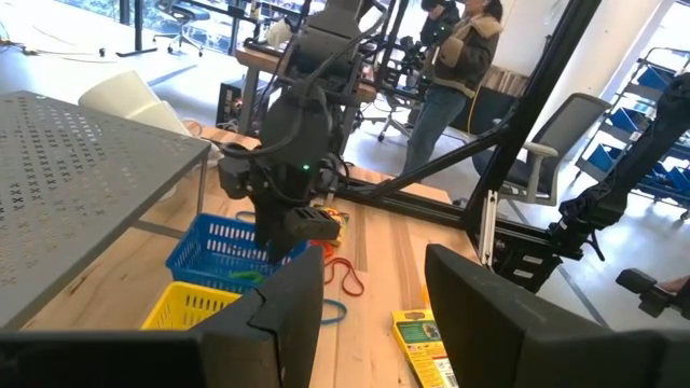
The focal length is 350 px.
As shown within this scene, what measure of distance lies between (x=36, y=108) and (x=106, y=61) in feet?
12.81

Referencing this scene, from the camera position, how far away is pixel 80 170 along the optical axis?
311mm

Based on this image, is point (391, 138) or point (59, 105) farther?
point (391, 138)

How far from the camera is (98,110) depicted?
0.46m

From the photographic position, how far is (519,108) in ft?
2.10

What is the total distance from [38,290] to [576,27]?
749 mm

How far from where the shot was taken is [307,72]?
368 millimetres

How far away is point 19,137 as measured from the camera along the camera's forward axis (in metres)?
0.33

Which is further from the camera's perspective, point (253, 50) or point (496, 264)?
point (253, 50)

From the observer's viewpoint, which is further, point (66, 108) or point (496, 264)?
point (496, 264)

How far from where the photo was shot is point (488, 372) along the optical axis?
7.0 cm

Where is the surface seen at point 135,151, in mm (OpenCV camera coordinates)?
(-223, -48, 364)

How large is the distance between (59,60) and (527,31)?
4661 mm

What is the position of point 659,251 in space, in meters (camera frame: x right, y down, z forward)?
(3.150, 0.549, 3.484)

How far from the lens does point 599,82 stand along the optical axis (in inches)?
150.25

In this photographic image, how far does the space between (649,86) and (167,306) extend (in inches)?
196.71

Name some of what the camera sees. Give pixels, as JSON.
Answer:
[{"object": "person", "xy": [464, 54]}]

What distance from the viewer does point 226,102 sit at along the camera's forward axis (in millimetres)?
2475
